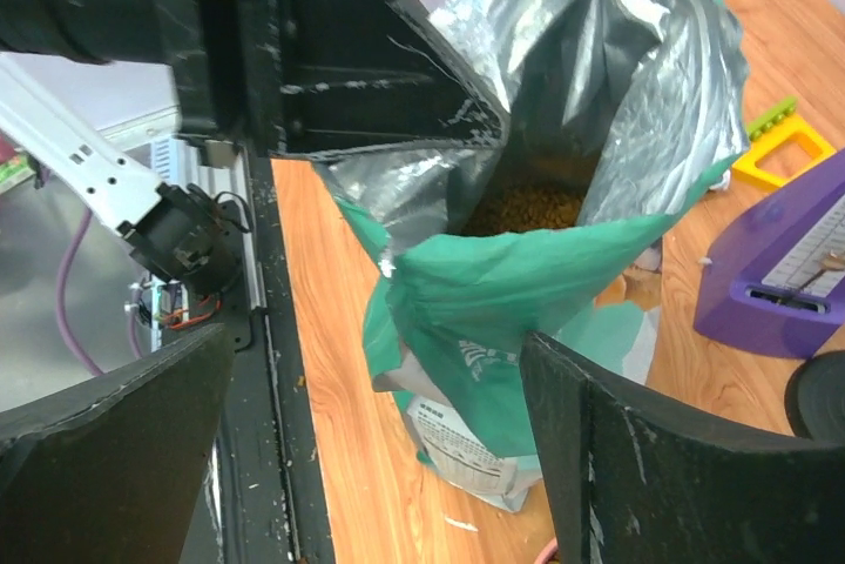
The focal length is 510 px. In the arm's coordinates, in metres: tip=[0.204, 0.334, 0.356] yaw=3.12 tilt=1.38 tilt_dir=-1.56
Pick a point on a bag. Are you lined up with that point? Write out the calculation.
Bag: at (615, 75)
Spot straight below the gripper: (440, 466)
Offset right in the image ~ 0.094 m
Offset up in the image ~ 0.110 m
Image right, in the arm's axes = (cos(yaw), sin(yaw)) = (cos(3.12), sin(3.12)) = (-1.000, 0.022)
Image up, in the arm's axes = (-sin(yaw), cos(yaw)) = (-0.022, -1.000)
Move = offset right * image right + offset up * image up = 0.094 * (-1.000, 0.022) + 0.110 * (-0.022, -1.000) = (-0.096, -0.108) m
Goal = tip + move = (0.204, 0.334) + (-0.096, -0.108) = (0.108, 0.226) m
Distance to move = sqrt((-0.096)**2 + (-0.108)**2) = 0.144 m
Lined up (within 0.02 m)? 0.144 >= 0.02, so no
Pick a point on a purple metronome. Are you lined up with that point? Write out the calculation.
Purple metronome: at (798, 253)
Spot straight below the gripper: (440, 466)
Offset right in the image ~ 0.266 m
Offset up in the image ~ 0.134 m
Image right, in the arm's axes = (cos(yaw), sin(yaw)) = (cos(3.12), sin(3.12)) = (-1.000, 0.022)
Image up, in the arm's axes = (-sin(yaw), cos(yaw)) = (-0.022, -1.000)
Move = offset right * image right + offset up * image up = 0.266 * (-1.000, 0.022) + 0.134 * (-0.022, -1.000) = (-0.269, -0.128) m
Goal = tip + move = (0.204, 0.334) + (-0.269, -0.128) = (-0.065, 0.206) m
Distance to move = sqrt((-0.269)**2 + (-0.128)**2) = 0.298 m
Lined up (within 0.02 m)? 0.298 >= 0.02, so no
